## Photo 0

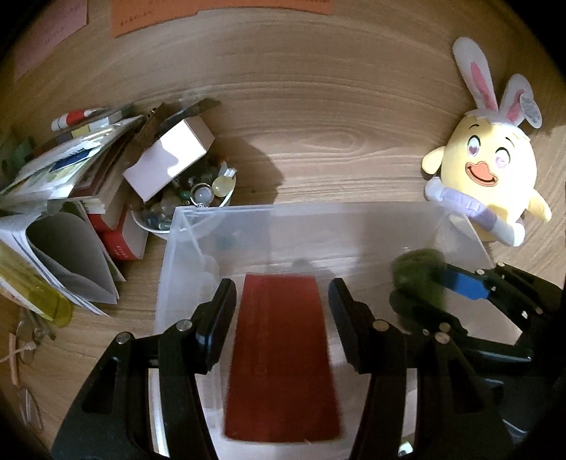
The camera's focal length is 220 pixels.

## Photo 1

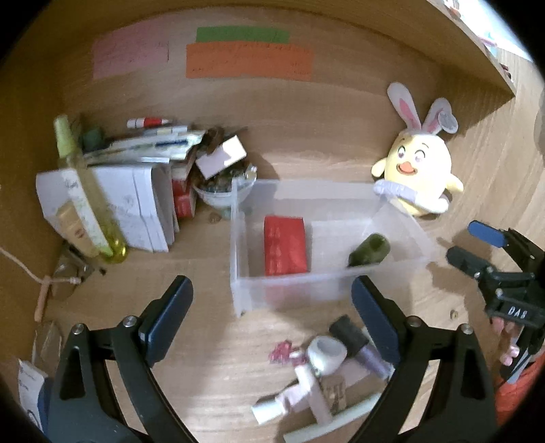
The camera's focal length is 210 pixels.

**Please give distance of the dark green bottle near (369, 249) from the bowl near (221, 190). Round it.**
Just about 22 cm.

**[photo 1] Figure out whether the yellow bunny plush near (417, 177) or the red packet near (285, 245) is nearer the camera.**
Looks like the red packet.

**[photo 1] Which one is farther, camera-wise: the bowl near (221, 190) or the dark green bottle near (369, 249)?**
Farther: the bowl

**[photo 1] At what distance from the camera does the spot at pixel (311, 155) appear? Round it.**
Roughly 40 cm.

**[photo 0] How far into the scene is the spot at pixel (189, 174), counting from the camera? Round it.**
Close to 18 cm.

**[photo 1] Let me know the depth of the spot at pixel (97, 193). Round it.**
Depth: 19 cm.

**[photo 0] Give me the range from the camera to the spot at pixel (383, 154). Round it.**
About 27 cm from the camera.

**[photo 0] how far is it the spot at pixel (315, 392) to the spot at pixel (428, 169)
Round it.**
About 33 cm, straight-line.

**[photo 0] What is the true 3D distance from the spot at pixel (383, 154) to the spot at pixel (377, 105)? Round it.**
Just about 8 cm.

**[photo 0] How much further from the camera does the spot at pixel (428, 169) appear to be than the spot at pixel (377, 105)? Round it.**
It's 6 cm farther away.

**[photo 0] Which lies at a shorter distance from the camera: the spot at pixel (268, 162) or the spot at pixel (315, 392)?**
The spot at pixel (315, 392) sits closer.

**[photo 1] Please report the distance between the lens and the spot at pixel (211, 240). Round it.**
About 30 cm from the camera.

